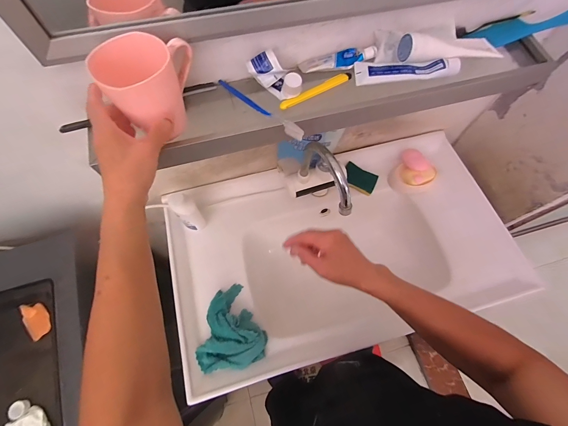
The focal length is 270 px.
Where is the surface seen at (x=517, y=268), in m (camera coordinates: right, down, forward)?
(0.534, 0.128, 0.624)

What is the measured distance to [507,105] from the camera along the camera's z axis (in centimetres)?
68.5

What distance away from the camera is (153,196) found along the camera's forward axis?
2.297 feet

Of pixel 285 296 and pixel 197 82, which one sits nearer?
pixel 197 82

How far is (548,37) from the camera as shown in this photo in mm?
551

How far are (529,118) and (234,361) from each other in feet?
2.81

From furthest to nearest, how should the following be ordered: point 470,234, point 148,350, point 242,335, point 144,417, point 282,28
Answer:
point 470,234, point 242,335, point 282,28, point 148,350, point 144,417

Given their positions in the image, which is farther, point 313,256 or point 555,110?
point 555,110

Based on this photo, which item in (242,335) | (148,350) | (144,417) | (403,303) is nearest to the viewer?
(144,417)

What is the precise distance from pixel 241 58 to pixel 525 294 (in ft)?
2.47

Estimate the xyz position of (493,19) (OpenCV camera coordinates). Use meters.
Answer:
(0.383, -0.353, 0.497)

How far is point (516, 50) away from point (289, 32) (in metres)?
0.43

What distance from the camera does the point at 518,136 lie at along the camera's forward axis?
67.0 centimetres

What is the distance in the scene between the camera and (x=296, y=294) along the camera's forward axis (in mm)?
741

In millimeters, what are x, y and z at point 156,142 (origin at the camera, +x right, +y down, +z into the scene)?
(-153, -85, 326)

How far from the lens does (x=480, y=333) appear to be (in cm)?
33.5

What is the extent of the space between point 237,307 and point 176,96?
0.45m

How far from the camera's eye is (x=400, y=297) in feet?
1.24

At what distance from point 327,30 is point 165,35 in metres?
0.24

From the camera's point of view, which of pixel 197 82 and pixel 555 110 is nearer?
pixel 197 82

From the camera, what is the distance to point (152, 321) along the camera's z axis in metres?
0.30

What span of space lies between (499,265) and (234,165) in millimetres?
665

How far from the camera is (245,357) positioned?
0.55 metres
